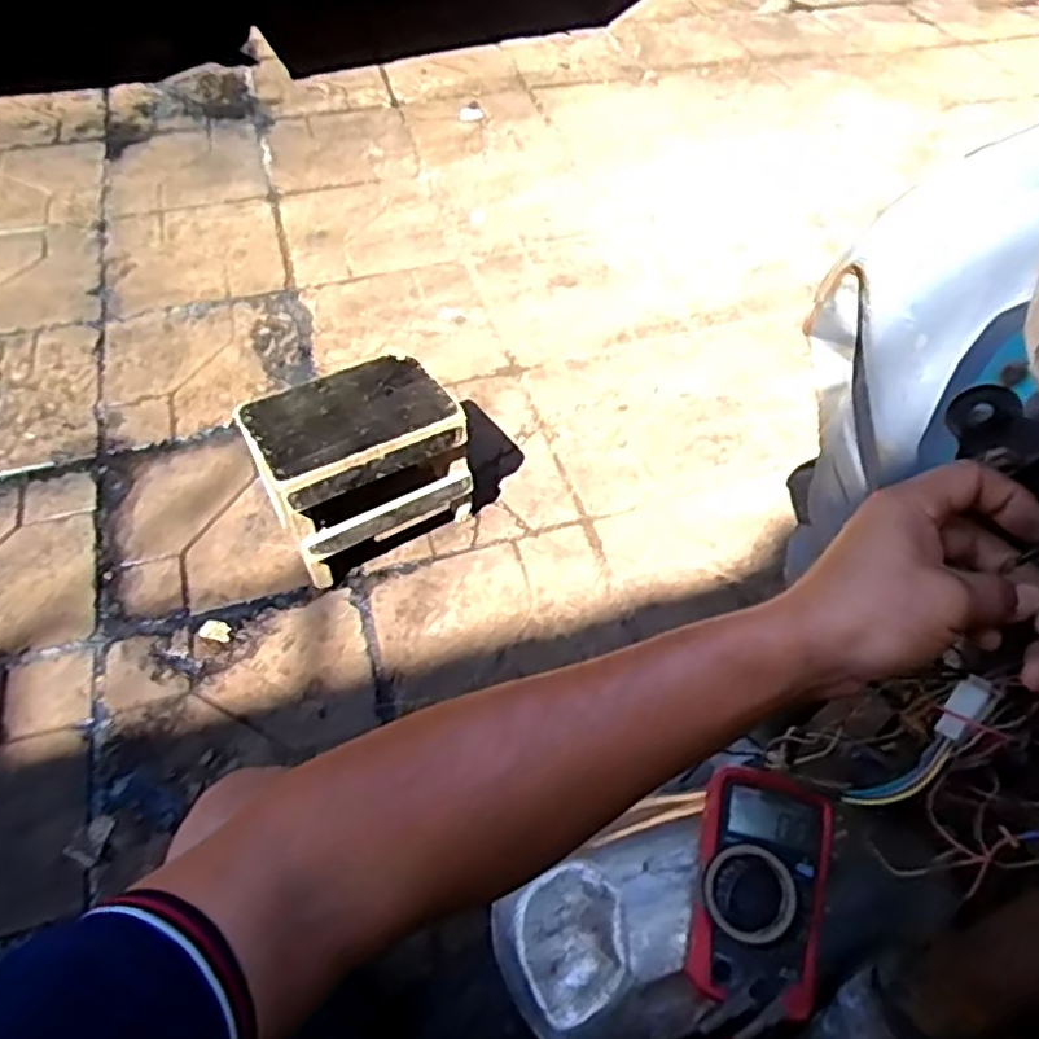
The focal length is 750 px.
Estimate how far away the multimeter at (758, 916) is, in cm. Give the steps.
Opposite edges: (766, 770), (737, 1033)
Actual size: about 16.0 cm
Apparent size = sqrt((766 - 737)^2 + (1033 - 770)^2) = 265 px
Distance = focal length * actual size / apparent size = 750 * 16.0 / 265 = 45.3 cm
